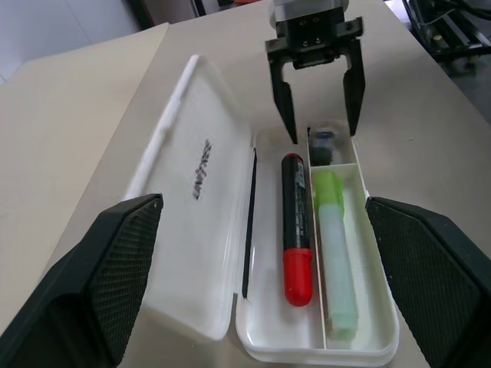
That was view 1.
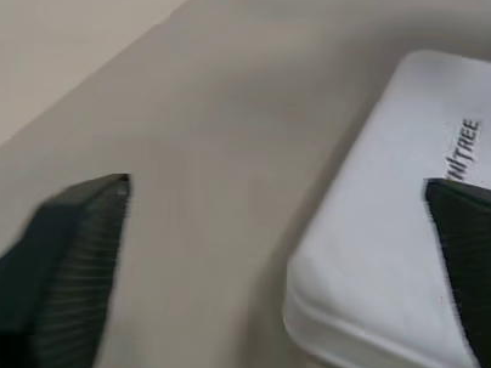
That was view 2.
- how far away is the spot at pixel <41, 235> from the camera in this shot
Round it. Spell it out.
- seven centimetres
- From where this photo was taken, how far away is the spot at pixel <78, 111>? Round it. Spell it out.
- twenty-seven centimetres
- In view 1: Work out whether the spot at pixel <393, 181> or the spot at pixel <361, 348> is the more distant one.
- the spot at pixel <393, 181>
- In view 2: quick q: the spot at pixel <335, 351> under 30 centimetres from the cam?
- yes
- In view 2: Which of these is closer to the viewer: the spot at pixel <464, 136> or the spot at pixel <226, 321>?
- the spot at pixel <226, 321>
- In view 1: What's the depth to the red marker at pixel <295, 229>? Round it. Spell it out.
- twenty-one centimetres
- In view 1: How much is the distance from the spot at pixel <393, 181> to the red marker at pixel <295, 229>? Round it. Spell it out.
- nine centimetres
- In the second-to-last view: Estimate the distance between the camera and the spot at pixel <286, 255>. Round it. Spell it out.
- twenty centimetres
